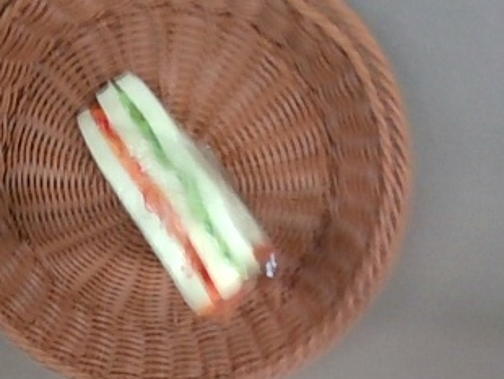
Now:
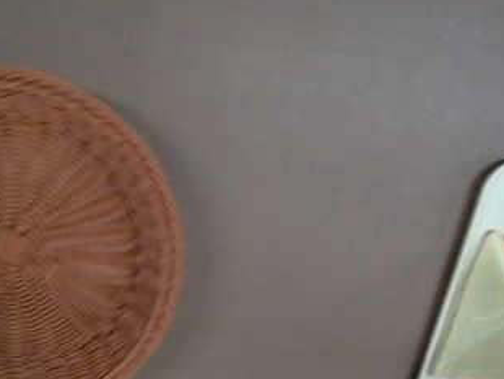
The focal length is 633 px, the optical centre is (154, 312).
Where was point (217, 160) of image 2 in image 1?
[458, 71]
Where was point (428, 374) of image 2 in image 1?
out of view
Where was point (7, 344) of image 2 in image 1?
[150, 304]
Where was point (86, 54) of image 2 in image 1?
out of view
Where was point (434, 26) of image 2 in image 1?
out of view
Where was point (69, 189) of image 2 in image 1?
[249, 109]
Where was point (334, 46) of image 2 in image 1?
out of view
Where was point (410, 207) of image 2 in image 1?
out of view
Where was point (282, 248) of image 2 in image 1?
out of view
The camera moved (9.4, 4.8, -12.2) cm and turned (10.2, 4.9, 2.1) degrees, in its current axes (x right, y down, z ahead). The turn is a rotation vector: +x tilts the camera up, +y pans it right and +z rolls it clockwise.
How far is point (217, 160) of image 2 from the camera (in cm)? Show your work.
Match in image 1: (458, 71)
Lens distortion: small
Without the rotation = (458, 71) rotated by (-10.2, -4.9, -2.1) degrees = (375, 190)
Parallax in x = 375 - 217 = 158 px
Pixels from centre = 375 - 154 = 221 px
Depth = (focal length × move right - pixels from centre × move ahead) / parallax = (633 × 9.4 - 221 × (-12.2)) / 158 = (5950.2 - (-2696.2)) / 158 = 8646.4 / 158 = 54.7 cm
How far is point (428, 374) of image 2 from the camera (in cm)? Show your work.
Match in image 1: out of view, so can't triangulate
Estimated depth ≈ 60.3 cm
